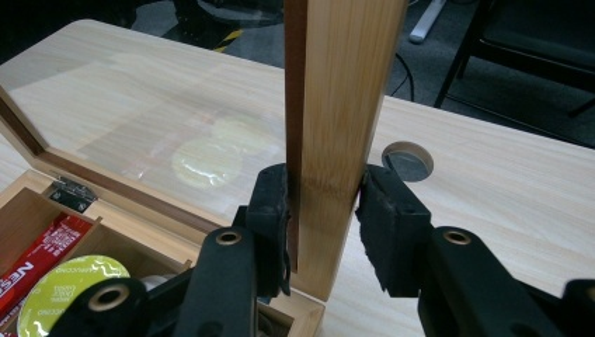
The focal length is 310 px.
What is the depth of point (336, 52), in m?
0.061
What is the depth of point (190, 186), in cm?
29.3
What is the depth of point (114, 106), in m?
0.363
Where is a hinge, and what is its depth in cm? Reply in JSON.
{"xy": [73, 194], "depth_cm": 20.6}
